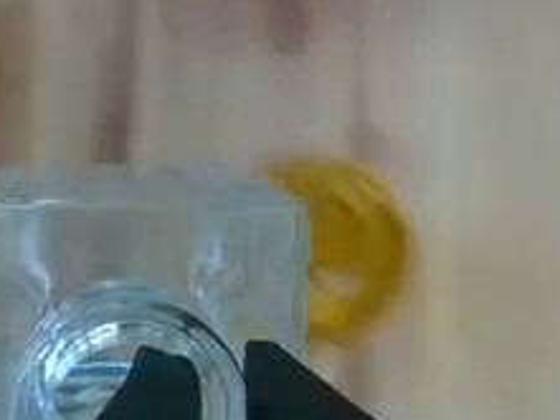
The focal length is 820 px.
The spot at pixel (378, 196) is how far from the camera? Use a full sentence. The distance between the lens and the spot at pixel (378, 196) is 343 mm.
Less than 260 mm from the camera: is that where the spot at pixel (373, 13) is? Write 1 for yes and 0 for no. 0
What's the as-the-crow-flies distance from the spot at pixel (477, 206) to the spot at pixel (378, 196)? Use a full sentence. Measured point to point, the spot at pixel (477, 206) and the spot at pixel (378, 196) are 40 mm apart.
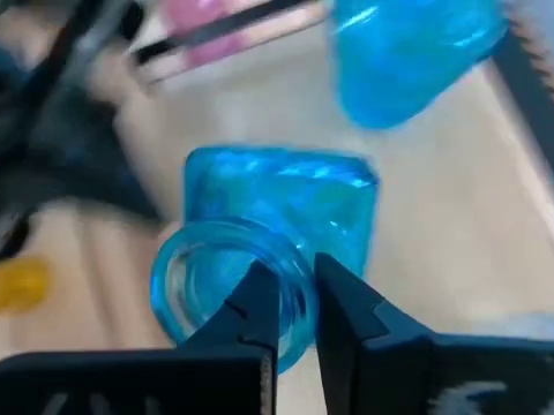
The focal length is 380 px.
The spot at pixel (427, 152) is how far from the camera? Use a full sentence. The distance between the lens and the spot at pixel (427, 152) is 272 mm.
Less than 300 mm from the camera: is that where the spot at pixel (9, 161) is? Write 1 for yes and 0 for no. 1
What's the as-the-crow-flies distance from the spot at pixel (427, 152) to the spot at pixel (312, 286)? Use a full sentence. Measured point to point, the spot at pixel (427, 152) and the spot at pixel (312, 286) are 210 mm apart.
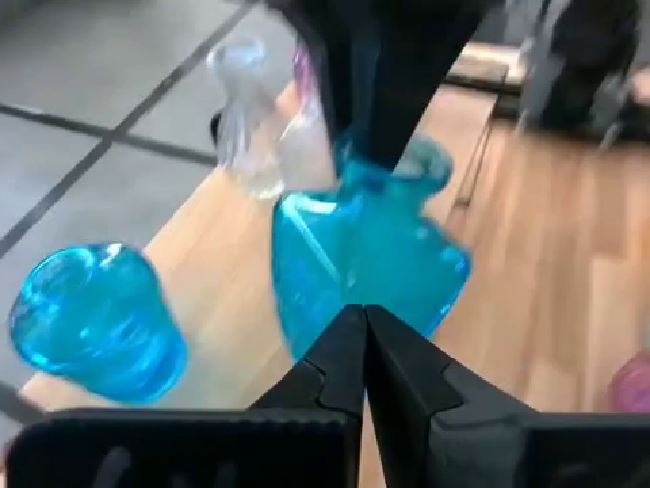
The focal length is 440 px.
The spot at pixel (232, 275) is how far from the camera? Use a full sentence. The distance between the lens and the spot at pixel (232, 275) is 306 mm.
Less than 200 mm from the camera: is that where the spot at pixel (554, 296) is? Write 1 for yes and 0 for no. 0
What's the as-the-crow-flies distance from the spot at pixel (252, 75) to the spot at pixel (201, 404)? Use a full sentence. Measured point to point, the spot at pixel (252, 75) and the spot at pixel (201, 404) are 202 mm apart.
